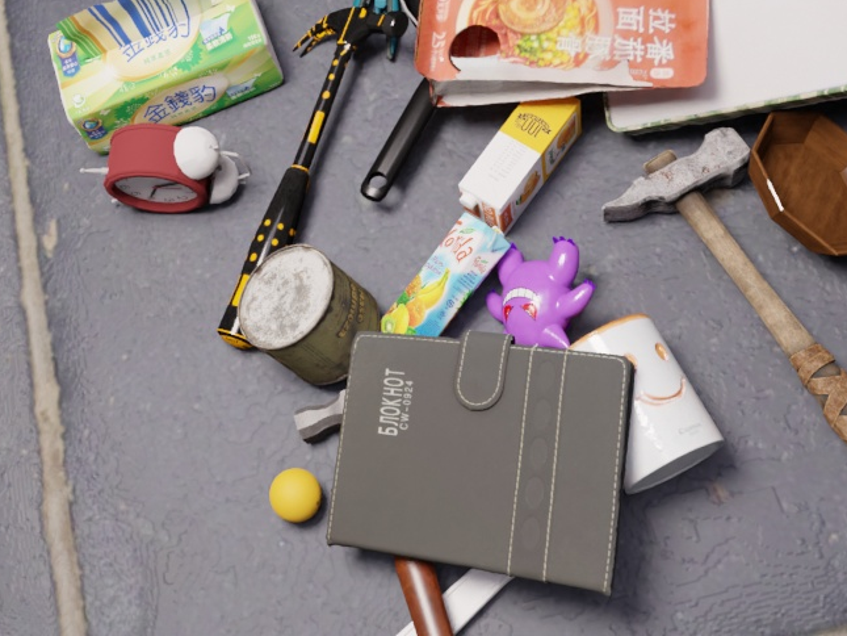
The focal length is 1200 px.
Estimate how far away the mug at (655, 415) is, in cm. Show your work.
Opposite edges: (616, 319), (678, 475)
Actual size ≈ 12.3 cm
Size in pixels = sqrt((678 - 616)^2 + (475 - 319)^2) = 168 px
Distance = focal length * actual size / size in pixels = 1200 * 12.3 / 168 = 87.9 cm
